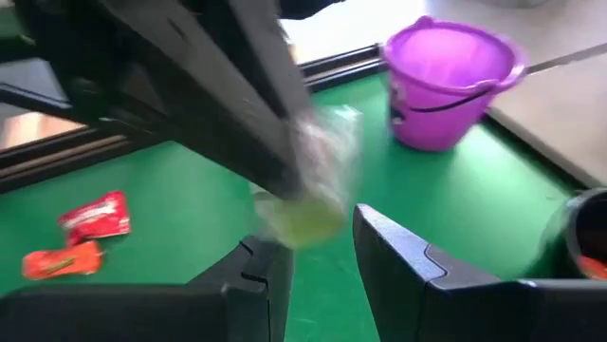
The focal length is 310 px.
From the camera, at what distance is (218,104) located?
0.227ft

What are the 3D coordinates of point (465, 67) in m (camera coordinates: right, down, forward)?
(0.236, -0.145, 0.443)

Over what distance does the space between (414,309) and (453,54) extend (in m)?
0.471

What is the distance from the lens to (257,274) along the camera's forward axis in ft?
0.202

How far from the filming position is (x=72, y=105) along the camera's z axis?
0.299 ft

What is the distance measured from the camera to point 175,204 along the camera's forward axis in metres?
0.409

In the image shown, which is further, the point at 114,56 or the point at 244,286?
the point at 114,56

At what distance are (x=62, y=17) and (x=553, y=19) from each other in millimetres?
3343

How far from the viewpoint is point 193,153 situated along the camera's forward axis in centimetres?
46.9

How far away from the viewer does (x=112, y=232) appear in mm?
373

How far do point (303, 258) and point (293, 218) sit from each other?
290 mm

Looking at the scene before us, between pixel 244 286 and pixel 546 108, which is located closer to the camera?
pixel 244 286

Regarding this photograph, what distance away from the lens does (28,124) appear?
20.24 inches

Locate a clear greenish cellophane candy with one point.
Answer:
(305, 216)

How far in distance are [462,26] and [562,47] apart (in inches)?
98.20

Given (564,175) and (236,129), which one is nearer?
(236,129)

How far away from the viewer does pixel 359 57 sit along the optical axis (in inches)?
24.11

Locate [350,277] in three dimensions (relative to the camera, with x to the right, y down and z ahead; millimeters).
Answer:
(53, 119, 338)
